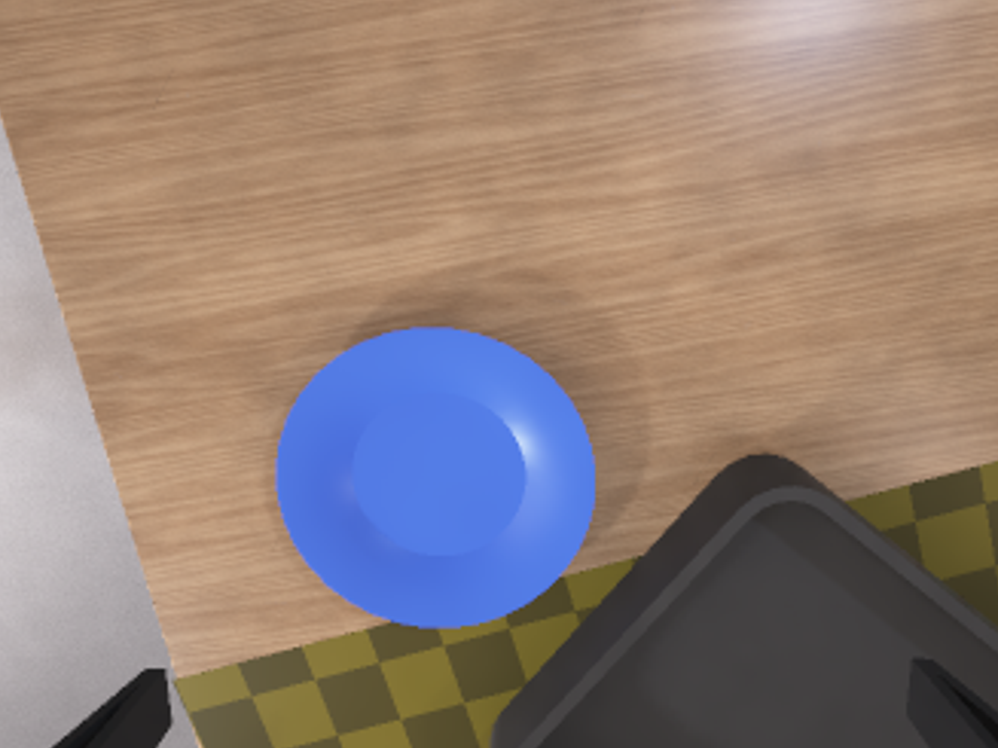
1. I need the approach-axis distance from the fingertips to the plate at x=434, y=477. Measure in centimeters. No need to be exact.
26 cm
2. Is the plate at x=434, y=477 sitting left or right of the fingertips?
Left
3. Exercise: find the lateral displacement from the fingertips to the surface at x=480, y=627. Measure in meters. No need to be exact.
Left: 0.03 m
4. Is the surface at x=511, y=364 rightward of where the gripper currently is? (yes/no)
No
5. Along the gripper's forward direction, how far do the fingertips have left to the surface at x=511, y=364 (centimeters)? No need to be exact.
25 cm
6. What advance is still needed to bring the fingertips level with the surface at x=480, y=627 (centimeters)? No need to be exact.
27 cm
